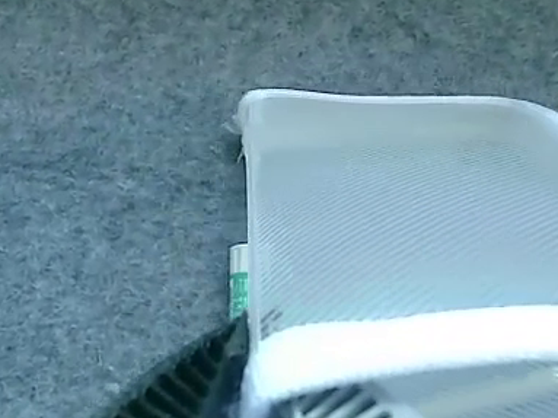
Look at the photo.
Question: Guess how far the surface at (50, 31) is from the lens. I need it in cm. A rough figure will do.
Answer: 32

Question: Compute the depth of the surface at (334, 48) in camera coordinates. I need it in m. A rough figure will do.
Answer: 0.32

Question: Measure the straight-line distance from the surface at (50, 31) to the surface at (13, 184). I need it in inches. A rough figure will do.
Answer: 3

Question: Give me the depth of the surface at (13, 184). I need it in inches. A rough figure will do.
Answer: 12

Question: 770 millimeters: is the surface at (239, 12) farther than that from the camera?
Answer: No.

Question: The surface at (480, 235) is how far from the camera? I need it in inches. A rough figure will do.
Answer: 11

